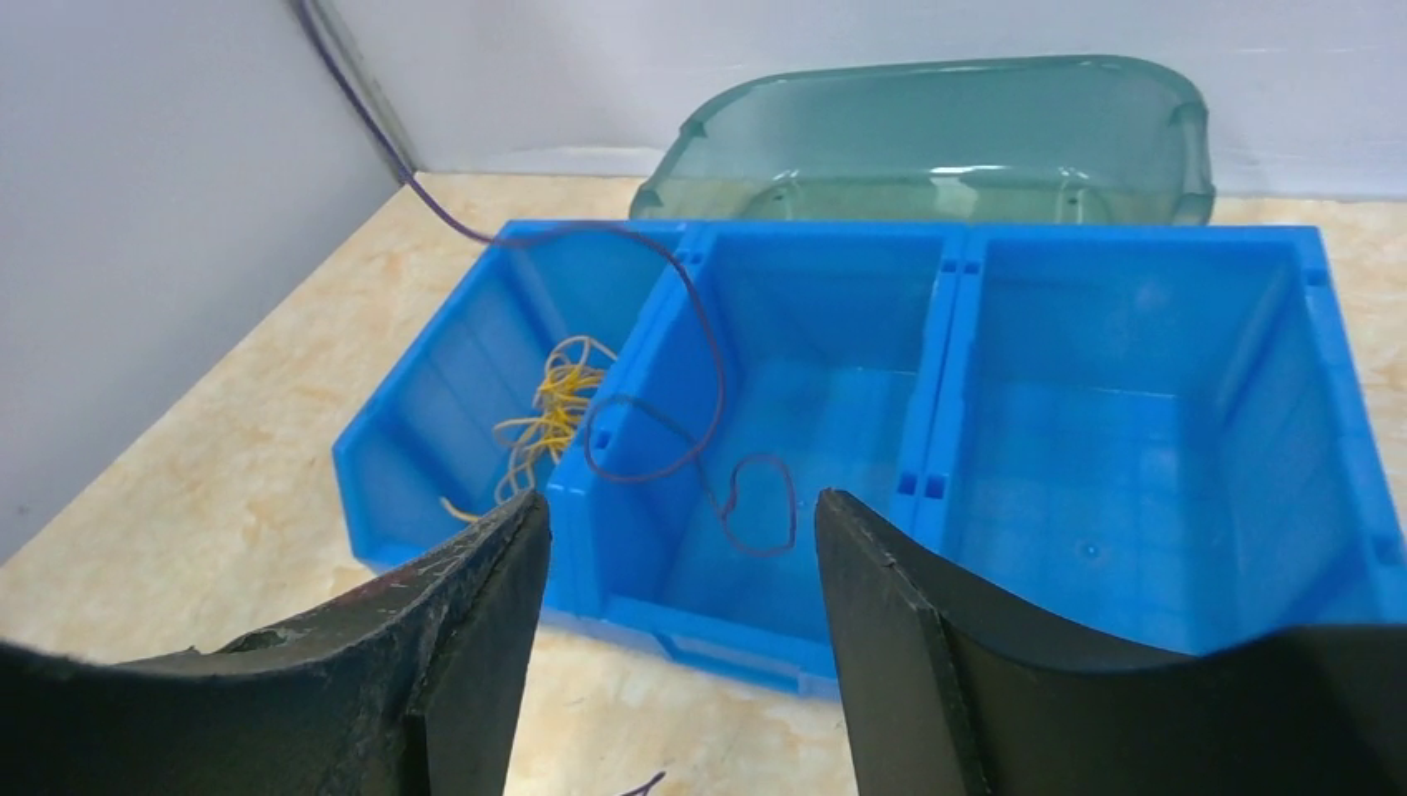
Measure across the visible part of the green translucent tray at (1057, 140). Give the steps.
Physical size ≈ 36.6 cm
Edges: (677, 140), (1205, 140)
Size in the image = 1205 − 677 = 528 px
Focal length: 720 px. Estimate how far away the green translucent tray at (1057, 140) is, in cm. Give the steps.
Distance = focal length × physical size / size in the image = 720 × 36.6 / 528 = 49.9 cm
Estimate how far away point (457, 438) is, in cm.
45.7
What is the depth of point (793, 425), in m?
0.463
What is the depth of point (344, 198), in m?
0.825
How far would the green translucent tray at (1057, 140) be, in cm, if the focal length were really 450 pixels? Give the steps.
Distance = focal length × physical size / size in the image = 450 × 36.6 / 528 = 31.2 cm
